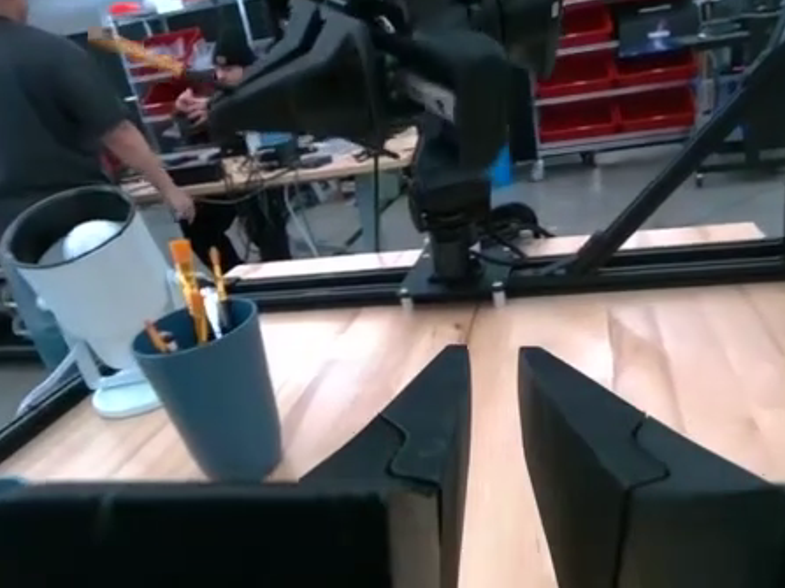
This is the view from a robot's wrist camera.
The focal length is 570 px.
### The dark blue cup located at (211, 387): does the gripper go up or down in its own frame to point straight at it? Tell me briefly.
Move the gripper down.

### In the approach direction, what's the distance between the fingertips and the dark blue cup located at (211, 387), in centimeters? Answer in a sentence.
Measured along the approach axis, the fingertips are short of the dark blue cup located at (211, 387) by 22.9cm.

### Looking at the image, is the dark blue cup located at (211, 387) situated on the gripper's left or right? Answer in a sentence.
To bring the tool in line with the dark blue cup located at (211, 387), nudge it left.

